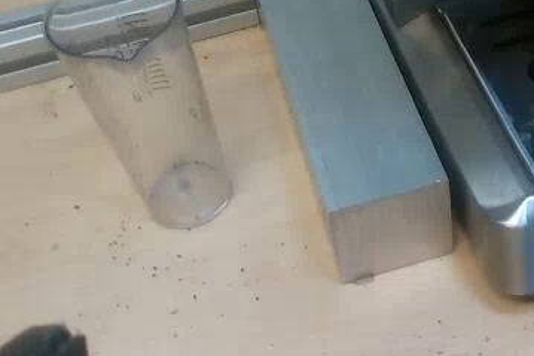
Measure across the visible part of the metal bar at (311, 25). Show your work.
Real size: about 5.0 cm
Edge pixels: (271, 38), (371, 7)
Apparent size = sqrt((371 - 271)^2 + (38 - 7)^2) = 105 px
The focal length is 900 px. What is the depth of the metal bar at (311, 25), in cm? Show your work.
Distance = focal length * real size / apparent size = 900 * 5.0 / 105 = 42.9 cm
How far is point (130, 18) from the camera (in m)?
0.37
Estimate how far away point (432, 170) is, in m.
0.36
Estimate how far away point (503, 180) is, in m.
0.35
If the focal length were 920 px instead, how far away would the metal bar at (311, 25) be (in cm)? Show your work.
Distance = focal length * real size / apparent size = 920 * 5.0 / 105 = 43.8 cm
